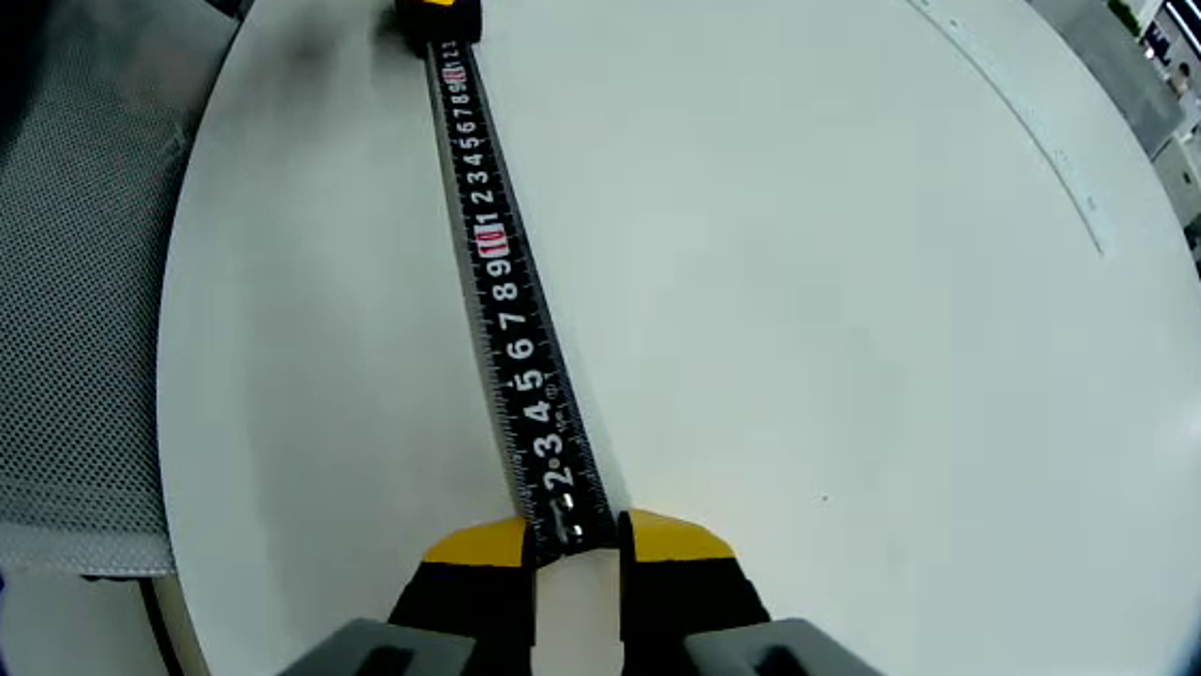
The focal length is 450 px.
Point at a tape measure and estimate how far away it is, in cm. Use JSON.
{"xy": [541, 432], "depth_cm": 12.3}
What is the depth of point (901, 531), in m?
0.117
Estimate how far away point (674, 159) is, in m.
0.177
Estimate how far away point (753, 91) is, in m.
0.195
